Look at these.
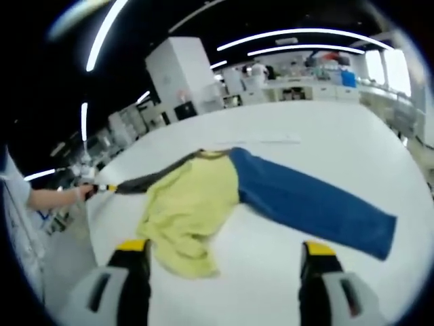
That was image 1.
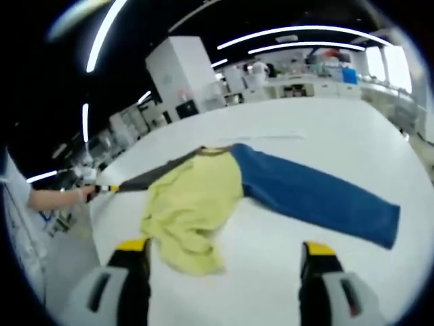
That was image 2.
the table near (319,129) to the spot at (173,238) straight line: 48.1 cm
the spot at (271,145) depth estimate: 37.5 cm
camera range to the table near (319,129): 36.0 cm
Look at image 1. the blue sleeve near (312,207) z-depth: 19.9 cm
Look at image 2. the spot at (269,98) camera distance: 212.0 cm
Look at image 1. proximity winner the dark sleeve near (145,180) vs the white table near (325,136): the white table
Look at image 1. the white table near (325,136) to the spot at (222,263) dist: 44.0 cm
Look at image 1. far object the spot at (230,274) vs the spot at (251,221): the spot at (251,221)
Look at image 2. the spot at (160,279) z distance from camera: 17.0 cm
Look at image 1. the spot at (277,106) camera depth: 75.4 cm
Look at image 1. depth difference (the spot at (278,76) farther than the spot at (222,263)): 376.2 cm
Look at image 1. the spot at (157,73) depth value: 231.8 cm
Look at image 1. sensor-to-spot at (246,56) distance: 450.2 cm
